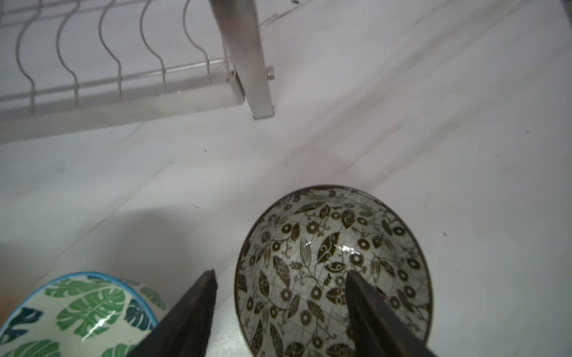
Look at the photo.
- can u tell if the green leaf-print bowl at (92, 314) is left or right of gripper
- Left
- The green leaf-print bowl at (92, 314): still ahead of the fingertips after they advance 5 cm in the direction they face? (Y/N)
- N
